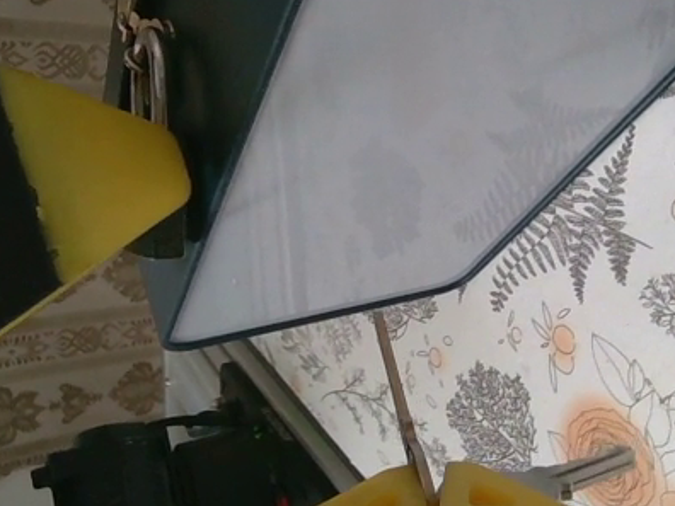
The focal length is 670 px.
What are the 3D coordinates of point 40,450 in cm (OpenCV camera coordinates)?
(-31.1, 20.8, 74.3)

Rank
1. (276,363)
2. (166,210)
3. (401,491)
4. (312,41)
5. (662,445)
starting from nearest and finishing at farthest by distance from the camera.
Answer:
1. (401,491)
2. (312,41)
3. (166,210)
4. (662,445)
5. (276,363)

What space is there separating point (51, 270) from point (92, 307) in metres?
0.642

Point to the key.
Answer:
[404, 418]

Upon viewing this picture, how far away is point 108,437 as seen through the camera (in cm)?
42.5

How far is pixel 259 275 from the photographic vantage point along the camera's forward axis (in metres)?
0.184

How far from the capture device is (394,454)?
34.1cm

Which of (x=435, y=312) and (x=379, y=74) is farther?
(x=435, y=312)

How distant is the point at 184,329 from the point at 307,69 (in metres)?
0.099

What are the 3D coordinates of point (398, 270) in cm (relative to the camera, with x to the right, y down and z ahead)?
(2.0, 0.6, 22.2)

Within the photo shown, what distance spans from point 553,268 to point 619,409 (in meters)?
0.052

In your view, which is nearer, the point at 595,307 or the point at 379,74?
the point at 379,74

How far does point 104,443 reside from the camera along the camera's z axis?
419mm

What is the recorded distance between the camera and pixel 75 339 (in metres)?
0.721

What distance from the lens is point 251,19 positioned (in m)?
0.119

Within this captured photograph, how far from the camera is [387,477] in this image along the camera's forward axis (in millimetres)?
87

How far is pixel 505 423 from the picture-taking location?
26.0 centimetres

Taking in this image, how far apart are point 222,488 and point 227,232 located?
1.070ft
